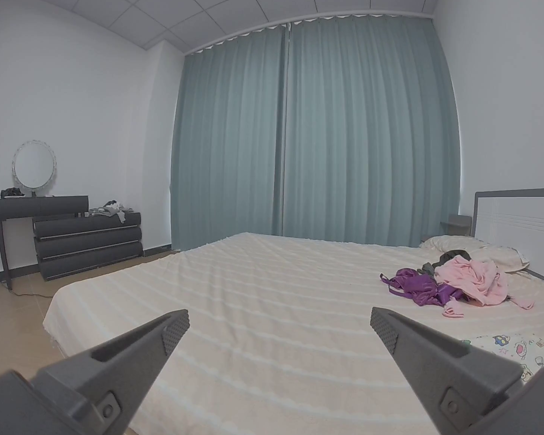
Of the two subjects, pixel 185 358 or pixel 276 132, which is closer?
pixel 185 358

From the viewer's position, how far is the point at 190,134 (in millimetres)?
2218

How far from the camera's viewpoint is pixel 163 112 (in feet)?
7.010

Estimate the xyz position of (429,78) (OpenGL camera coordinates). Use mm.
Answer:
(1525, 1362, -1289)

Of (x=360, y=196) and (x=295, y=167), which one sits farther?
(x=295, y=167)

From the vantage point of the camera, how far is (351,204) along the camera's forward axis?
5.407 ft

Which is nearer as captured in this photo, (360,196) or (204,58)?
(360,196)

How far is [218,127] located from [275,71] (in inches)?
35.15

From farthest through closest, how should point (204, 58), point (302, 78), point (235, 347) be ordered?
point (204, 58) → point (302, 78) → point (235, 347)

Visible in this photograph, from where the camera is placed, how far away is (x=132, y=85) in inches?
75.14

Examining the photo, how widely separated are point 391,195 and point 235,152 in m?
1.585

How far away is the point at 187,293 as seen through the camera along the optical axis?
1.942ft

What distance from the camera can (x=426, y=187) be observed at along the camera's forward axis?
145.9 cm

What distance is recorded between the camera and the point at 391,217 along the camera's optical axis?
1.536 meters

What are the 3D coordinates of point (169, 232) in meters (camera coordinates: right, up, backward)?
(-1.361, -0.199, -2.425)

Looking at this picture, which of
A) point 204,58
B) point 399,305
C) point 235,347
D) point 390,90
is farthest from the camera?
point 204,58

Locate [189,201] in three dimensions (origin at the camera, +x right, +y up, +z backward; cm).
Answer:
(-99.4, 19.9, -225.3)

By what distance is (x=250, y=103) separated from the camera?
75.56 inches

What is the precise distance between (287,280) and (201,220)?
68.07 inches

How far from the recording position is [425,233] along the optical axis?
1490 millimetres

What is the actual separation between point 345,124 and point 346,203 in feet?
2.393

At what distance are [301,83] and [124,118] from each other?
85.19 inches

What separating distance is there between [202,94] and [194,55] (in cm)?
83.2
